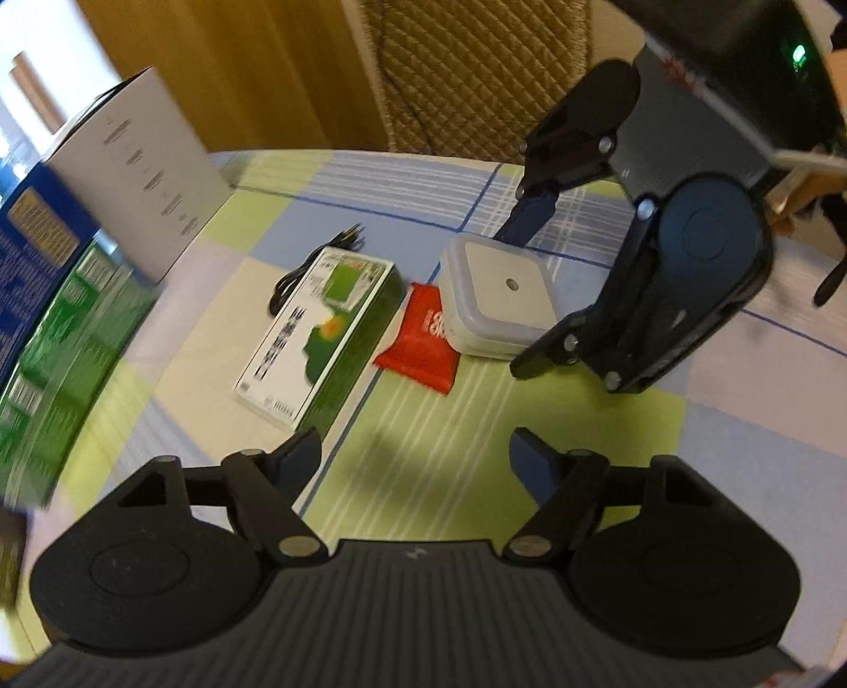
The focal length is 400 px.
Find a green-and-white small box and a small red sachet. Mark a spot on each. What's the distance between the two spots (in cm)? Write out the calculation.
Green-and-white small box: pixel (298, 378), depth ≈ 20.6 cm
Small red sachet: pixel (419, 354), depth ≈ 21.6 cm
Gap in the image plane ≈ 6.6 cm
Depth gap = 21.6 − 20.6 = 1.0 cm
Total distance = √(gap in the image plane² + depth gap²) = √(6.6² + 1.0²) = 6.7 cm
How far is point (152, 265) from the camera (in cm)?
32.4
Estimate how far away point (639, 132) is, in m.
0.122
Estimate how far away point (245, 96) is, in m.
0.521
